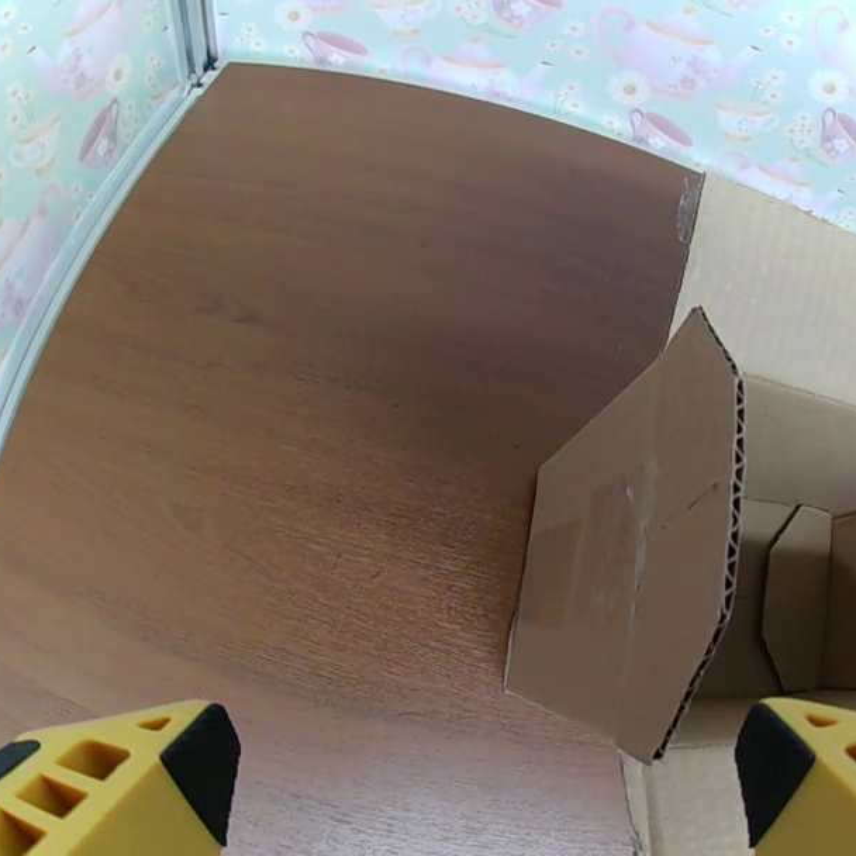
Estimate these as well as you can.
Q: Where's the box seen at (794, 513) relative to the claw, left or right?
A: right
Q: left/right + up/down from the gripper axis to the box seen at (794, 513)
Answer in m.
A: right: 0.215 m / down: 0.136 m
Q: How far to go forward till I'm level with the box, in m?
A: 0.257 m
